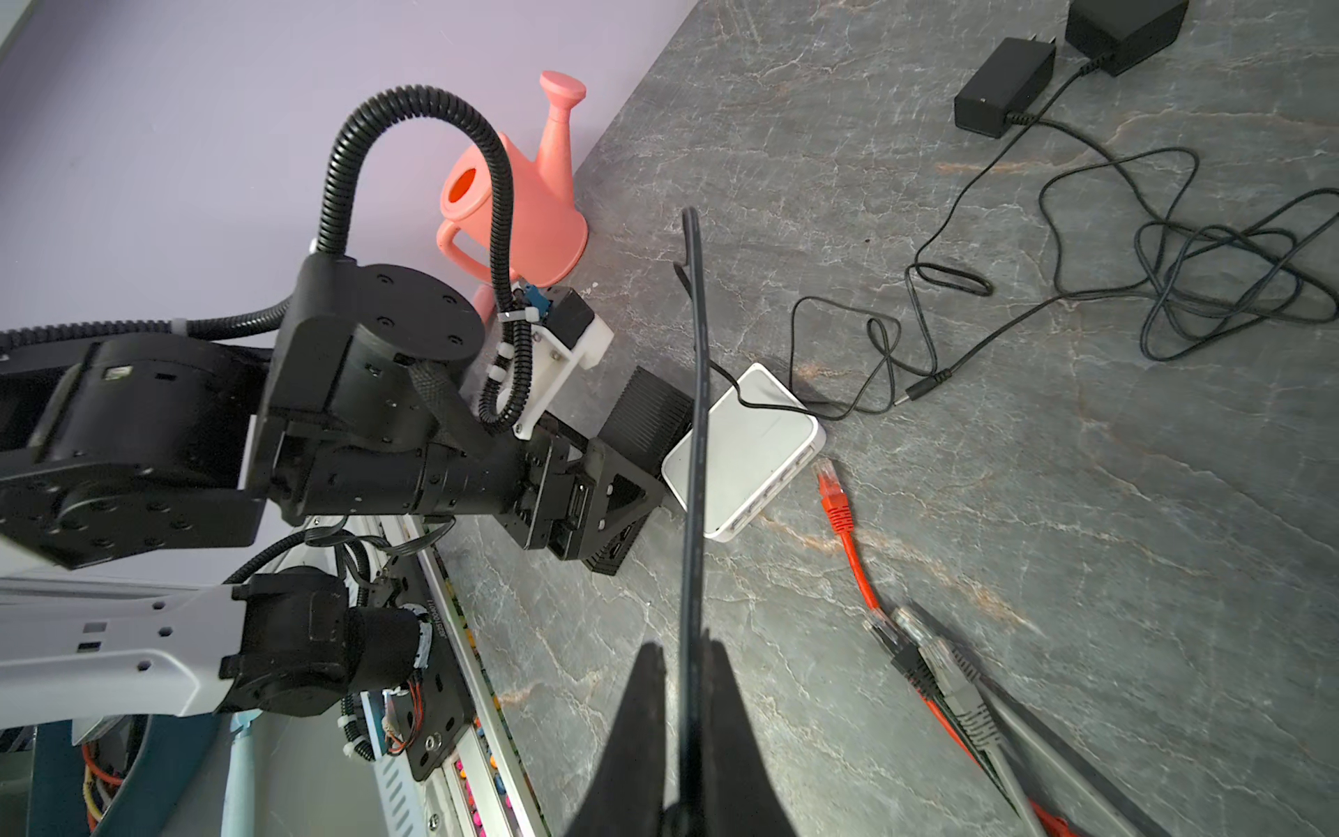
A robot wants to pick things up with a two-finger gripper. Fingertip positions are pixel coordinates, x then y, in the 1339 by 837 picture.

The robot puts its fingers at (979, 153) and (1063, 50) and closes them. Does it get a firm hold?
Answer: Yes

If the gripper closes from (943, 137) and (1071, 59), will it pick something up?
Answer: Yes

